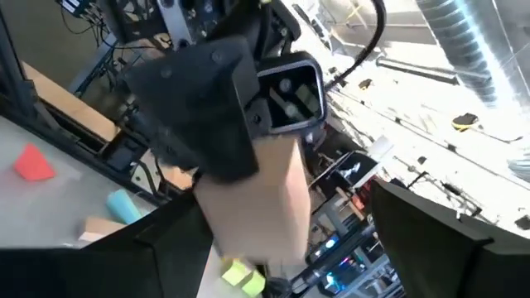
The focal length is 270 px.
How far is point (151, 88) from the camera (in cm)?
11.5
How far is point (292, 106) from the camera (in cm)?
18.6
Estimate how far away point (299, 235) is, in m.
0.092
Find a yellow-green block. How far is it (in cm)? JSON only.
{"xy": [252, 286], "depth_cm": 49.7}
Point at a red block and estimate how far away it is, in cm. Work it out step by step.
Position in the image: (31, 165)
Endpoints: (20, 175), (44, 157)
Size in the image = sqrt((44 - 20)**2 + (175 - 157)**2) = 30 px
Actual size ~ 3.6 cm
Depth = focal length * actual size / size in the image = 270 * 3.6 / 30 = 32.4 cm
